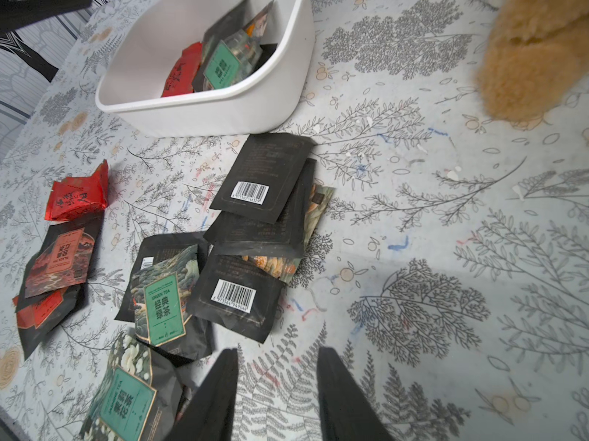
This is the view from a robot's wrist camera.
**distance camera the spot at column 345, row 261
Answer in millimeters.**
182 mm.

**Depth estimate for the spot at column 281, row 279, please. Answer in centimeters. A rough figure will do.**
18 cm.

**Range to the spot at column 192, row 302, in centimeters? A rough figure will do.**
20 cm.

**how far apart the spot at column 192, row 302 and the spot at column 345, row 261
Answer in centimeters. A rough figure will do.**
13 cm.

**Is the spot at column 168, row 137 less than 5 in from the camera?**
No.

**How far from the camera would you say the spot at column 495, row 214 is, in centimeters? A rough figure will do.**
16 cm.

